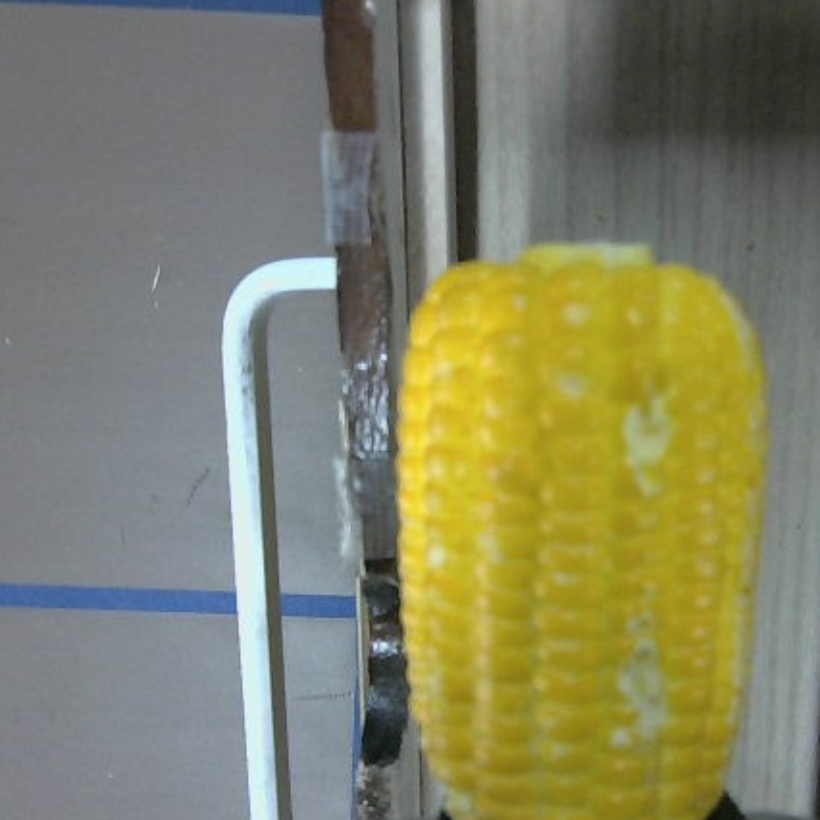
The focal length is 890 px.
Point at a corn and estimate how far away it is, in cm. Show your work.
Location: (582, 424)
Edges: (403, 580), (751, 580)
Apparent size = 751 − 403 = 348 px
True size ≈ 4.3 cm
Depth = focal length × true size / apparent size = 890 × 4.3 / 348 = 11.0 cm
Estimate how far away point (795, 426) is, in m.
0.24
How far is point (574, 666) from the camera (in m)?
0.10
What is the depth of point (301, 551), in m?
0.37
